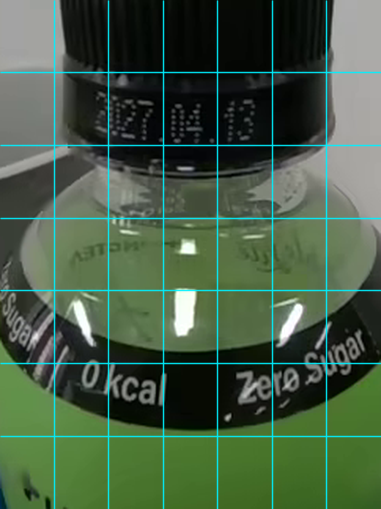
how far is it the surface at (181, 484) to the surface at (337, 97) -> 38.5 cm.
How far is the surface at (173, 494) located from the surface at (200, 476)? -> 0.4 cm.
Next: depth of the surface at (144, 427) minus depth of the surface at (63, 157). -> -21.8 cm.
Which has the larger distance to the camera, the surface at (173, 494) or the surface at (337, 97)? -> The surface at (337, 97).
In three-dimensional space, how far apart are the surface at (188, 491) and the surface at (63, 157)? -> 23.6 cm.
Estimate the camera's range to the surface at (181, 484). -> 7.7 cm.
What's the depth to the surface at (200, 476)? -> 7.7 cm.
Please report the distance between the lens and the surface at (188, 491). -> 7.7 cm.
